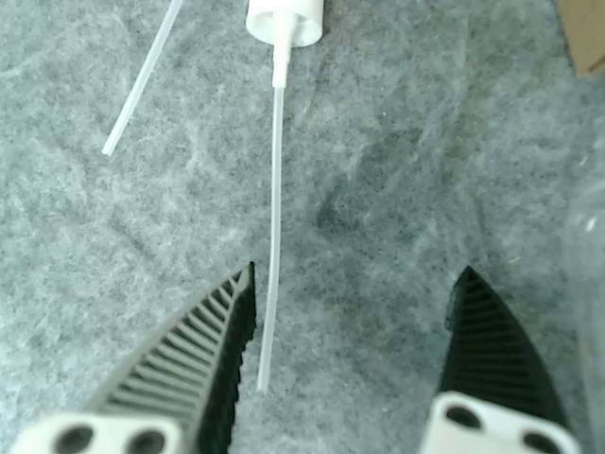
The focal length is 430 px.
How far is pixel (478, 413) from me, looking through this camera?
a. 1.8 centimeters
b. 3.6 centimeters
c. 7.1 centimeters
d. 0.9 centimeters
c. 7.1 centimeters
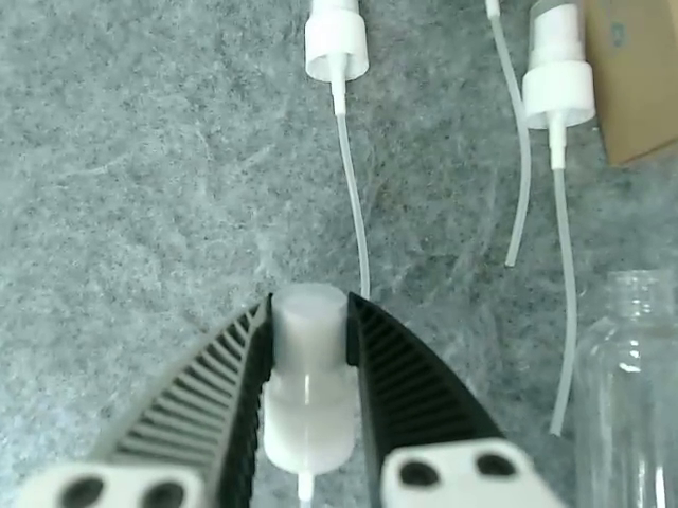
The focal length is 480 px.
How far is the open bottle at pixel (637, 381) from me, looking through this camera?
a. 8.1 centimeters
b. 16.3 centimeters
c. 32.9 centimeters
b. 16.3 centimeters
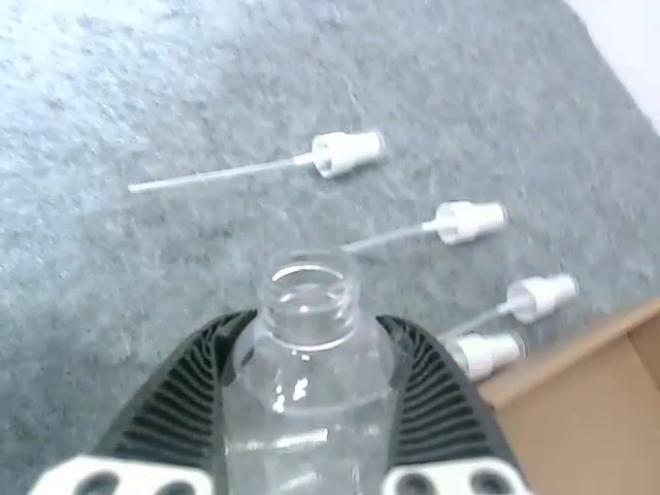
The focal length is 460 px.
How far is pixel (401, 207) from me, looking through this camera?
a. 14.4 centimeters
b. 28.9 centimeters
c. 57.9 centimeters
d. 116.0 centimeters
b. 28.9 centimeters
